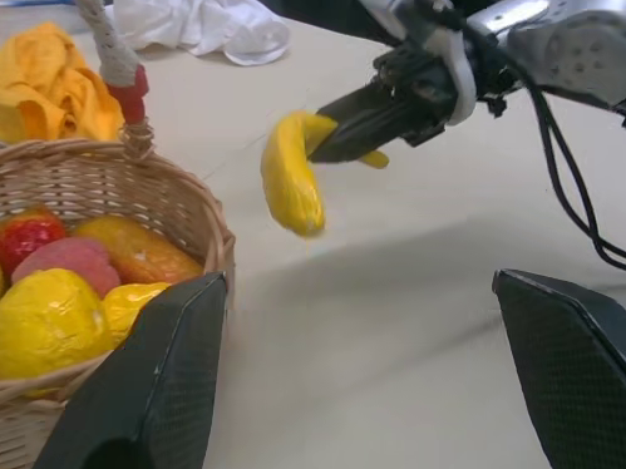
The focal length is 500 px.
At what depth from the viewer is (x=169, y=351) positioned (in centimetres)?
6.7

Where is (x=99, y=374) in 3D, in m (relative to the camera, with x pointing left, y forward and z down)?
(0.028, 0.063, 0.018)

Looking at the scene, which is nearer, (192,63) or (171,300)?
(171,300)

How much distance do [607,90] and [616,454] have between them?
0.316 metres

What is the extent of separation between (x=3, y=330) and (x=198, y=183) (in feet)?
0.467

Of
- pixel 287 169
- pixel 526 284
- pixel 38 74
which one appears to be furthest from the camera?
pixel 38 74

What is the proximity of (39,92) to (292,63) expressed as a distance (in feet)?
1.168

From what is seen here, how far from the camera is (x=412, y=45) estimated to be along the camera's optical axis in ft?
1.003

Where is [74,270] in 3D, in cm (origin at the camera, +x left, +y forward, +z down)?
(14.6, 30.0, 2.2)

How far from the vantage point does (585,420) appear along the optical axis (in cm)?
7.0

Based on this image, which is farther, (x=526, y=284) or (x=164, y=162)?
(x=164, y=162)

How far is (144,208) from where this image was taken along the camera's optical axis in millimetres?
363

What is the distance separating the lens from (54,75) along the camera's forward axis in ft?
1.686

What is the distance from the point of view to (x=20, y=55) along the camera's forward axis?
21.58 inches

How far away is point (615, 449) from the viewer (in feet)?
0.207

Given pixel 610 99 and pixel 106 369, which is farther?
pixel 610 99

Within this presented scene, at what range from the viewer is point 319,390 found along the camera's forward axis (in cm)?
31.0

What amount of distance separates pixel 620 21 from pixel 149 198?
317 mm

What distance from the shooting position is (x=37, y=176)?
335mm

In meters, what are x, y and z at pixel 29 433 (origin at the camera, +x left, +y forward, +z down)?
(0.132, 0.224, 0.093)

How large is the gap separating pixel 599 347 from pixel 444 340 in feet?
0.967

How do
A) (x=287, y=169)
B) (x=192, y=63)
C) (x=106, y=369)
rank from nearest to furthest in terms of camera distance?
(x=106, y=369) → (x=287, y=169) → (x=192, y=63)

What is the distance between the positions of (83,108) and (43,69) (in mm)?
66
